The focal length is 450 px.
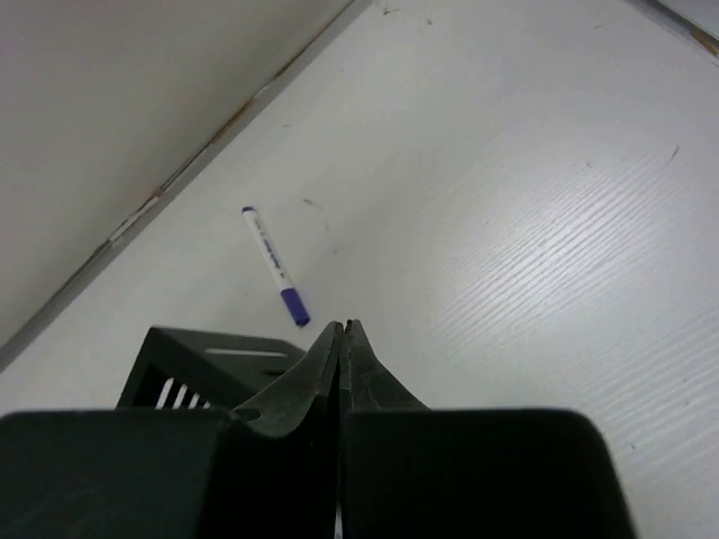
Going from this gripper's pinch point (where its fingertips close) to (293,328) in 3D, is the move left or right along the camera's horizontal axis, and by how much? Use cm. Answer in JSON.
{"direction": "left", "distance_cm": 4.9}

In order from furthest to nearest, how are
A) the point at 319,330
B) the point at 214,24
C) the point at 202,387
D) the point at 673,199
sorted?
the point at 214,24 > the point at 319,330 > the point at 673,199 > the point at 202,387

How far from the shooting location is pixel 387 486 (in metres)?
0.030

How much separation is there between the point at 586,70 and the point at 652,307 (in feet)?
0.532

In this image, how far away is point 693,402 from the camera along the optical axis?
0.236 metres

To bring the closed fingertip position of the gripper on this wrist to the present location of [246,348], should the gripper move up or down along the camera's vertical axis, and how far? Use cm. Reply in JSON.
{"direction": "down", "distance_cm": 2.9}

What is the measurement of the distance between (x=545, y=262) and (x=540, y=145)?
0.081 metres

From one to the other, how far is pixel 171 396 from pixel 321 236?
0.550ft

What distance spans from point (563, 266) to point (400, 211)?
0.397 ft

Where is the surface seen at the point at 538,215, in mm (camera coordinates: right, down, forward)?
(116, -38, 291)

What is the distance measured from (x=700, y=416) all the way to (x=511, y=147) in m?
0.195

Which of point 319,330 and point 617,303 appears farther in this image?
point 319,330

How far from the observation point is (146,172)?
0.461 meters

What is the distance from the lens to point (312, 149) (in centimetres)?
38.6

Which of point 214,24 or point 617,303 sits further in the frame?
point 214,24

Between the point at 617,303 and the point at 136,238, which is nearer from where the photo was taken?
the point at 617,303

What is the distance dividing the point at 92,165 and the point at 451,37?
1.146 feet

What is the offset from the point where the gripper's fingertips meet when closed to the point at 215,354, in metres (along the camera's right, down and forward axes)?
(-0.074, 0.025, 0.090)

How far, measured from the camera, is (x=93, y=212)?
18.39 inches

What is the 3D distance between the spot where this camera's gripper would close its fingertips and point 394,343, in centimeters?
17.3

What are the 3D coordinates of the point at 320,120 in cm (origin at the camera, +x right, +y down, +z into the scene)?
(-3.6, -13.3, 38.8)

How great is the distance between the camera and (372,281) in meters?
0.334

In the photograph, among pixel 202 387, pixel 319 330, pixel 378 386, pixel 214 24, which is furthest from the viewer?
pixel 214 24

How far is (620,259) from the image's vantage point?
0.264 metres

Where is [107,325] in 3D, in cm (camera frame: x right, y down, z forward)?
(-26.8, 5.5, 46.4)

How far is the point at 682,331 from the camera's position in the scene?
0.244 meters

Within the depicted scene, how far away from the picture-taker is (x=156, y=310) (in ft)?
1.423
